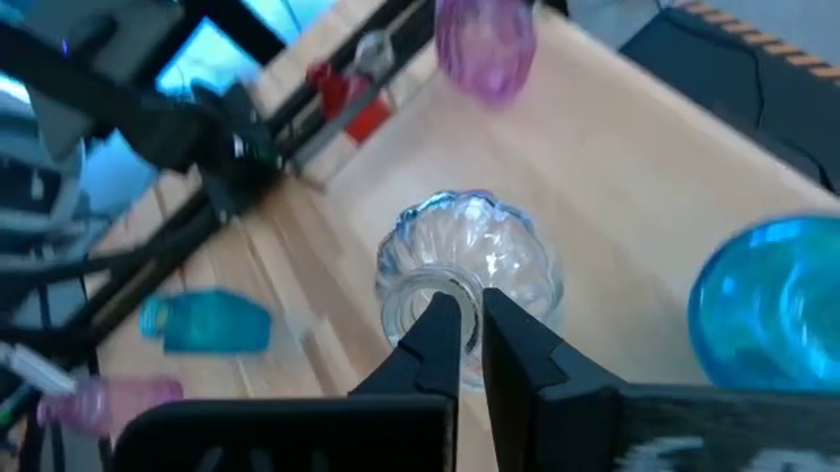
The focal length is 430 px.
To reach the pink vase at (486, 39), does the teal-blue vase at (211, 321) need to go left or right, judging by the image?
Right
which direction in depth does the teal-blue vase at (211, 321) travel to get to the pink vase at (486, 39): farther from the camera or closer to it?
Closer
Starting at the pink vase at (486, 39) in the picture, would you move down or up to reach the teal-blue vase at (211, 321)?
Down
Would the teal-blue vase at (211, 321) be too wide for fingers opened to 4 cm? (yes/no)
Yes
